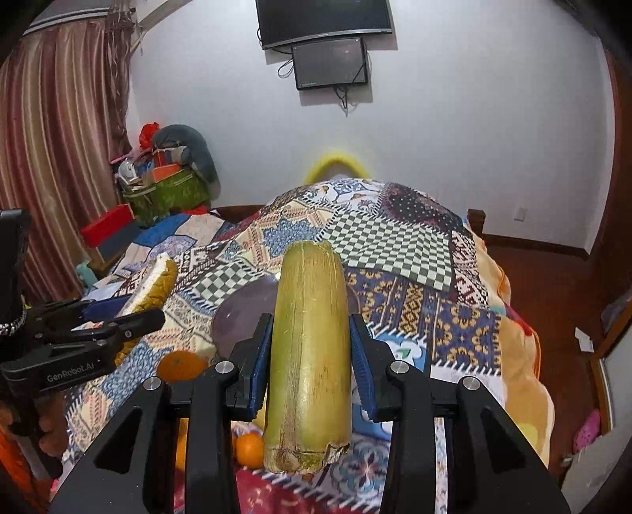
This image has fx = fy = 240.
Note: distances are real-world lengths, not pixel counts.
What is the distance between pixel x=162, y=175 and pixel x=248, y=398, measured point to point?
~1.672 m
Camera distance of pixel x=248, y=398?
~0.066 m
So how far is pixel x=309, y=83 from pixel x=341, y=209?
~0.969 m
Where along the depth axis is pixel x=341, y=209, counting from the camera?
~0.557 m
Could you estimate how far pixel x=309, y=83 is from the camera?
~1.050 m
Does the gap between the lens and pixel x=497, y=221 exceed 0.7 m? (yes/no)
Yes
Which of the two, pixel x=440, y=356 or pixel x=125, y=251, is further from the camera?
Pixel x=125, y=251
